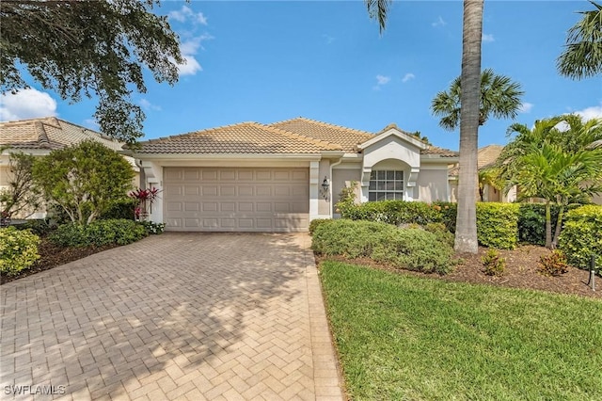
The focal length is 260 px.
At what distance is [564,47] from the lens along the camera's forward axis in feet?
29.9

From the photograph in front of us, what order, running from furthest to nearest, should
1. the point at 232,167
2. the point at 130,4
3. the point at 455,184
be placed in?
the point at 455,184 → the point at 232,167 → the point at 130,4

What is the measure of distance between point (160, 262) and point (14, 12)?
7.21 meters

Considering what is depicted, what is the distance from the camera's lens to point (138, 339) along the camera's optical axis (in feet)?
11.2

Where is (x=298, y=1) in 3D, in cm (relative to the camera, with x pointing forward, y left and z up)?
(955, 9, 738)

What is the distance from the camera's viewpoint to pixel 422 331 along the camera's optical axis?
3.52 metres

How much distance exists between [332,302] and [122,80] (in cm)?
924

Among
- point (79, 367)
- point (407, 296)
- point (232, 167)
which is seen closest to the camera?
point (79, 367)

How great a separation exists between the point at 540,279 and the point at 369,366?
5281mm

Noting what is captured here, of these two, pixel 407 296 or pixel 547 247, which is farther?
pixel 547 247

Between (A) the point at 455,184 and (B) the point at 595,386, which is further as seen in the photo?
(A) the point at 455,184

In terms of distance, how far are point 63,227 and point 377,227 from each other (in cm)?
1037

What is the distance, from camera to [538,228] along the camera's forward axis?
26.4ft

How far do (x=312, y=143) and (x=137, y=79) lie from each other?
6.68m

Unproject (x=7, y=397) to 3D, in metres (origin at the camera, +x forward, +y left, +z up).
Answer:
(2.50, 2.85, -1.91)

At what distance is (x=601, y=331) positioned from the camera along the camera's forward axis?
360cm

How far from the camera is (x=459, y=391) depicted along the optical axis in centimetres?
247

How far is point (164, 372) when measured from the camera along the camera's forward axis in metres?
2.79

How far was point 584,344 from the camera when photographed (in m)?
3.33

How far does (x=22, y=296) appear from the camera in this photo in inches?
189

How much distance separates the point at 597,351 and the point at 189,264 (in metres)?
7.54

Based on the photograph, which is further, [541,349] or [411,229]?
[411,229]

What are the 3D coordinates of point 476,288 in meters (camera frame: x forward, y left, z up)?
(5.12, -3.49, -1.75)
